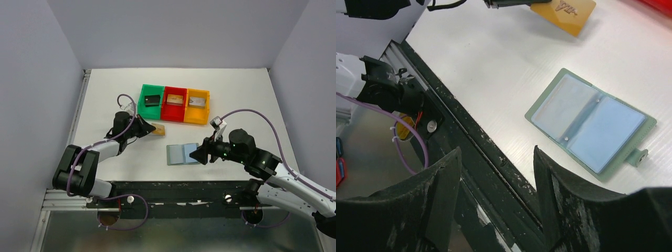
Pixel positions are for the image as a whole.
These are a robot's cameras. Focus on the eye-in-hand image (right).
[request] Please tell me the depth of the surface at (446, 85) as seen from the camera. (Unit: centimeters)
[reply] 47.7 centimeters
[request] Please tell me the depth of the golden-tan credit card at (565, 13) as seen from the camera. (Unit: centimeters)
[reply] 30.2 centimeters
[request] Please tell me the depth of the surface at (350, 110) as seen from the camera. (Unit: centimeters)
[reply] 68.7 centimeters
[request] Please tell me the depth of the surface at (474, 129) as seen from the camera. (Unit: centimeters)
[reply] 41.2 centimeters
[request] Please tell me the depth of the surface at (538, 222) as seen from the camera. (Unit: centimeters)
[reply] 31.4 centimeters
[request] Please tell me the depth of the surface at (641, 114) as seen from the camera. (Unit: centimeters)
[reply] 25.6 centimeters
